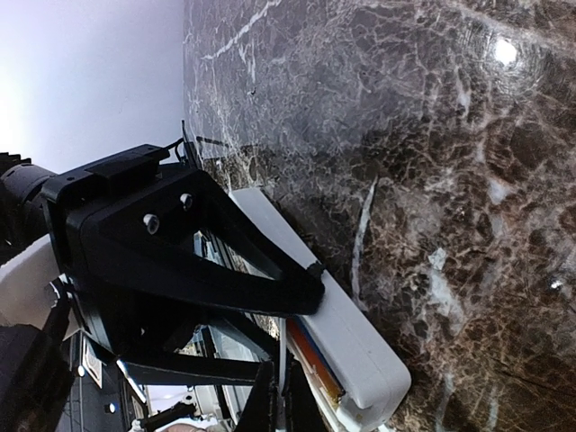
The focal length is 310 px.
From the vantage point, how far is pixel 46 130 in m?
0.555

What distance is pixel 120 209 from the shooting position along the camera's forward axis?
0.091 m

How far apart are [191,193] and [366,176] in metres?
0.069

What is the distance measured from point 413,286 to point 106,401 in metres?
6.075

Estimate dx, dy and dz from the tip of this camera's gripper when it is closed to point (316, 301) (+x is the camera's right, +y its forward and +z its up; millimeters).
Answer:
(12, 6, 24)

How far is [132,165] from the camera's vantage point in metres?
0.112

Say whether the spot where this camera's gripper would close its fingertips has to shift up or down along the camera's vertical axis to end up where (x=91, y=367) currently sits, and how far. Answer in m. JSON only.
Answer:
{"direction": "down", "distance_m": 2.568}

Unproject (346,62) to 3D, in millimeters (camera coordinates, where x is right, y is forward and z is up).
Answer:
(22, 91, 51)

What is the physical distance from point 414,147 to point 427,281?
1.39 inches

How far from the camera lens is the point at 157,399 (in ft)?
9.181

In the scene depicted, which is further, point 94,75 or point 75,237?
point 94,75

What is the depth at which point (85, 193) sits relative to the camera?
98 mm

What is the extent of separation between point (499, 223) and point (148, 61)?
0.702 metres

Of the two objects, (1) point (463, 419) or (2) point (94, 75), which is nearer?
(1) point (463, 419)

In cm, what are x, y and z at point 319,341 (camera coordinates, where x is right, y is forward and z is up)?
(1.3, 9.4, -4.0)

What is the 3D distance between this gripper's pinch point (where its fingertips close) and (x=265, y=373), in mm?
14

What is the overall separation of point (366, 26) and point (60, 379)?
151mm

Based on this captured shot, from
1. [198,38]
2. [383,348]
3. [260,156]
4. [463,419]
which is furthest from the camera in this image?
[198,38]

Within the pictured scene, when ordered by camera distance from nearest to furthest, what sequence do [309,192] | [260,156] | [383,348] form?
[383,348] < [309,192] < [260,156]

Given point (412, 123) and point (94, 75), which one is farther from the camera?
point (94, 75)

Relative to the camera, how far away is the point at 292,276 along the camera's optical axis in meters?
0.104

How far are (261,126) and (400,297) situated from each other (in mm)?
129

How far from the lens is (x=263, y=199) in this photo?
176mm

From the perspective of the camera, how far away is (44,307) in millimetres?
99

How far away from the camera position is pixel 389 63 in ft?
0.242

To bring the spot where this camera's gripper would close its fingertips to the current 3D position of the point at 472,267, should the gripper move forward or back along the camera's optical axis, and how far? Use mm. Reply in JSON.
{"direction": "back", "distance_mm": 33}

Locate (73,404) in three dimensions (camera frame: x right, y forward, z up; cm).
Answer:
(-305.2, 326.0, -277.6)
